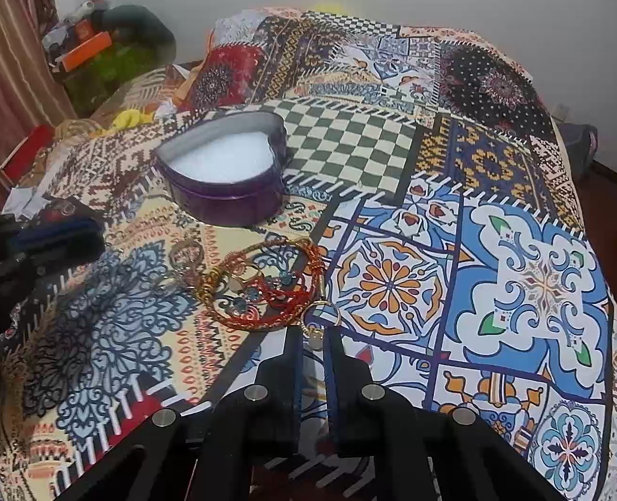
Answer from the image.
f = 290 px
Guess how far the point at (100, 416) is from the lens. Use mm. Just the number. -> 93
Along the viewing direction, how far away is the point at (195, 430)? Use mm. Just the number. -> 64
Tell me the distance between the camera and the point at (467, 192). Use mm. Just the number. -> 194
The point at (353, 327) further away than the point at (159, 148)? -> nope
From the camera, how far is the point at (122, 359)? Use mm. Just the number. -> 117
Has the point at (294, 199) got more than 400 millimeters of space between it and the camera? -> nope
